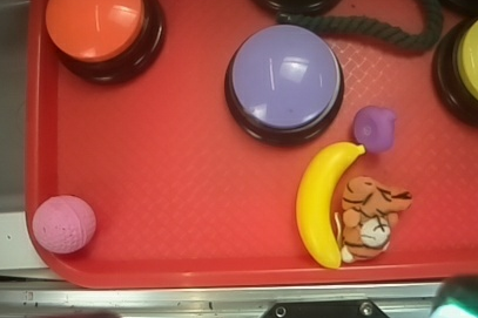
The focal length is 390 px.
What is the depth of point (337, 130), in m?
0.29
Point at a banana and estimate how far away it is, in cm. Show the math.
Position in the image: (321, 203)
Opposite edges: (313, 258), (337, 142)
Size in the image = √((337 - 313)² + (258 - 142)²) = 118 px
Real size ≈ 8.4 cm
Distance = focal length · real size / size in the image = 390 · 8.4 / 118 = 27.8 cm
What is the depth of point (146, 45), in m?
0.28
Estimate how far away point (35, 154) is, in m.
0.28
